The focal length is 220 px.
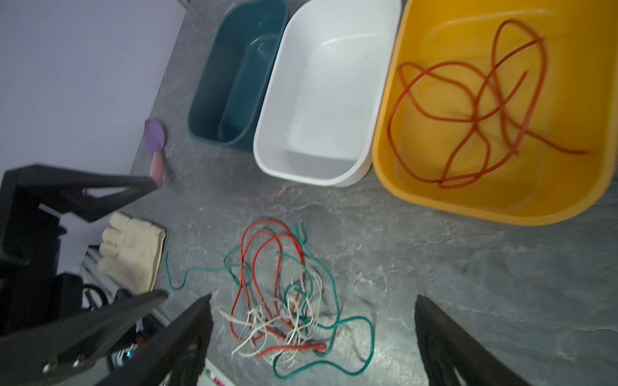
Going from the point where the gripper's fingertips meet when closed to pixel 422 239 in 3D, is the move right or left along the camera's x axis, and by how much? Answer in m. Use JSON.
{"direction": "right", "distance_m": 0.125}

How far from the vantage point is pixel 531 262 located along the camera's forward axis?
201mm

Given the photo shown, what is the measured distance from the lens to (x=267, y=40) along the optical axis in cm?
42.4

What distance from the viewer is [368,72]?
314 mm

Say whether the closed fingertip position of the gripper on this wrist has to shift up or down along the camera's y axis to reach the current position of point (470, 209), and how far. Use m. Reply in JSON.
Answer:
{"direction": "up", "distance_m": 0.032}

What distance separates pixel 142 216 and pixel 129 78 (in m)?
0.363

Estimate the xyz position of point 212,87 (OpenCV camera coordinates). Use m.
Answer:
(-0.189, -0.175, 0.410)

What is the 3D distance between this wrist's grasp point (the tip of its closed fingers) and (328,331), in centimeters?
21.3

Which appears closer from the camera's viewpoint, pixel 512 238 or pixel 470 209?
pixel 470 209

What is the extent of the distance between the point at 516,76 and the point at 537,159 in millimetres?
88

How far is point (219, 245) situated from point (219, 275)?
0.046 metres

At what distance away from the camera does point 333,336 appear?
264 mm

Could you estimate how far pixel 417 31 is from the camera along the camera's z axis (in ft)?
0.861

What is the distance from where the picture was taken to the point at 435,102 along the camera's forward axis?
26.3 centimetres

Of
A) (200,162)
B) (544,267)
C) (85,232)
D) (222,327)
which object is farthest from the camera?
(85,232)

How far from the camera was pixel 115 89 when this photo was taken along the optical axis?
566mm

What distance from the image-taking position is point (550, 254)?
0.197m

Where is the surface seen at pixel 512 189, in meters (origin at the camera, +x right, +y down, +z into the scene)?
(0.199, 0.004, 0.215)

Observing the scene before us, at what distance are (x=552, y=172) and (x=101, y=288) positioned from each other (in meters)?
0.833

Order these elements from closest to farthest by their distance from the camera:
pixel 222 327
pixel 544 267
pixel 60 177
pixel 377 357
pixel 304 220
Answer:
pixel 60 177 < pixel 544 267 < pixel 377 357 < pixel 304 220 < pixel 222 327

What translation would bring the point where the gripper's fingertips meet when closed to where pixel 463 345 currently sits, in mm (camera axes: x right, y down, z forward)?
(47, -5, -28)

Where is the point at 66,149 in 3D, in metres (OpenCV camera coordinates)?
(-0.581, -0.079, 0.509)

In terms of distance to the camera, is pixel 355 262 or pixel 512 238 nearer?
pixel 512 238

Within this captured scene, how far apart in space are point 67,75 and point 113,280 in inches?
17.97

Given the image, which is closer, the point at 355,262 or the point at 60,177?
the point at 60,177

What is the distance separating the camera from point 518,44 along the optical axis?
0.777 ft

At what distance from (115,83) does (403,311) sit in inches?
31.30
